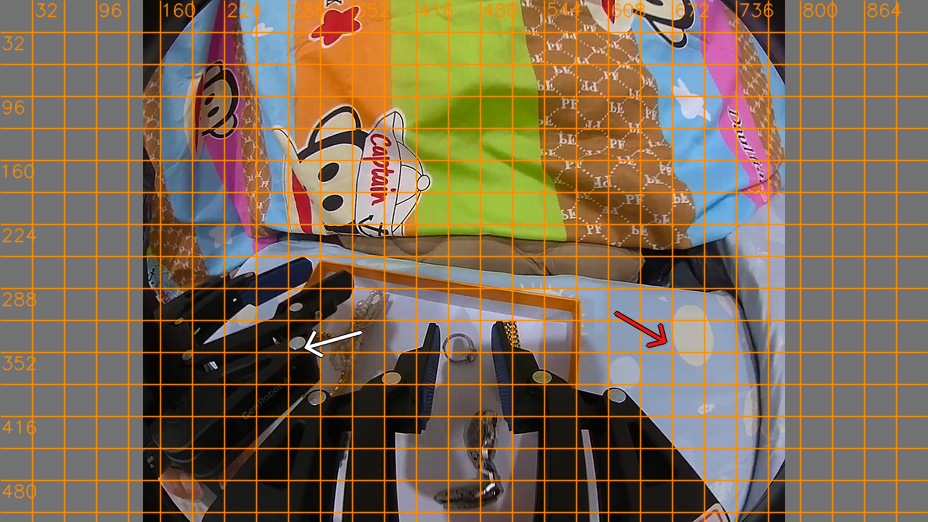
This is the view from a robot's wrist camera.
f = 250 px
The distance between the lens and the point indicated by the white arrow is 73 mm.
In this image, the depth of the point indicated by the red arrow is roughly 136 mm.
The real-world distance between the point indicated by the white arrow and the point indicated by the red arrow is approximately 216 mm.
